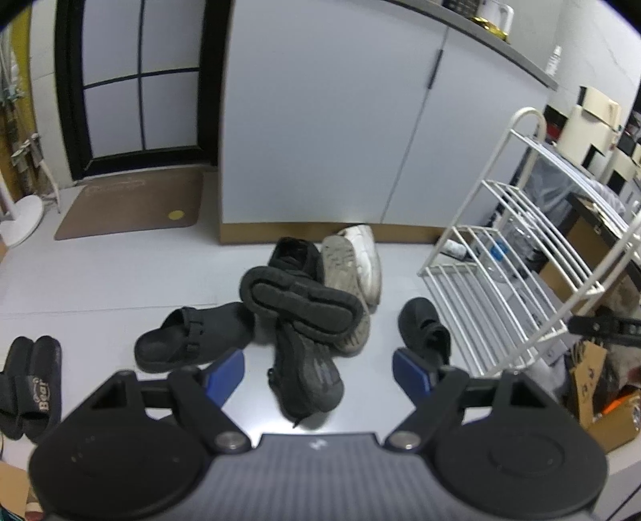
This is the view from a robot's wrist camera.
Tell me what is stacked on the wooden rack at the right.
The rack at the right is white and looks like metal rather than wood, and its shelves look mostly empty.
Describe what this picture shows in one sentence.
A two-jawed gripper faces a tiled floor with a pile of shoes and scattered slippers, in front of pale cabinets, with a tilted rack on the right and a door with a mat at the back left.
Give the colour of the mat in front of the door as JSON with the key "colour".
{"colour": "brown"}
Which of the floor at pixel (100, 280) and pixel (136, 146) is at the front, depth-wise?
floor at pixel (100, 280)
depth check: pixel (243, 334) vs pixel (182, 129), which is farther
pixel (182, 129)
